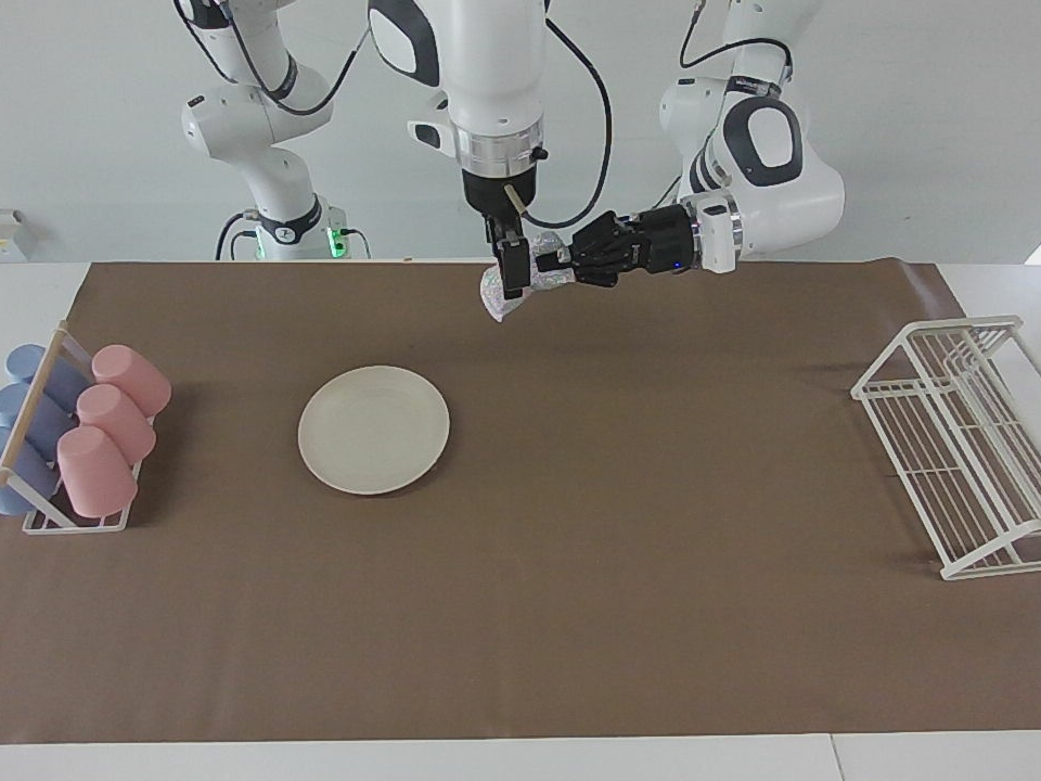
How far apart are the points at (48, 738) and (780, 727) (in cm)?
86.0
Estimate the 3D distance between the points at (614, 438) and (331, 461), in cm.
43.0
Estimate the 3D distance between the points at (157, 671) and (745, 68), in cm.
106.6
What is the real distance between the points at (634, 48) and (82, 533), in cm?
148.7
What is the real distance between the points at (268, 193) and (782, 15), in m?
0.872
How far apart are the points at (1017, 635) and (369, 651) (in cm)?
84.1
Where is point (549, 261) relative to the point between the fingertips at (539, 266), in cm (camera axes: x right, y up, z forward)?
1.0, 0.2, -1.7
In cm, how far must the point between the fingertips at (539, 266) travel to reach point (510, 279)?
11.0
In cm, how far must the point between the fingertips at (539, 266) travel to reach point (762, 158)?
27.2
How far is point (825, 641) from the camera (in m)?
0.853
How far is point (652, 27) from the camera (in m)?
1.524
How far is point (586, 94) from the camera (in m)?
1.658
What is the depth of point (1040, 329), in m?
1.189
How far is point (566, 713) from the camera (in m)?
0.800
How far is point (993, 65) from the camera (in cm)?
163.8
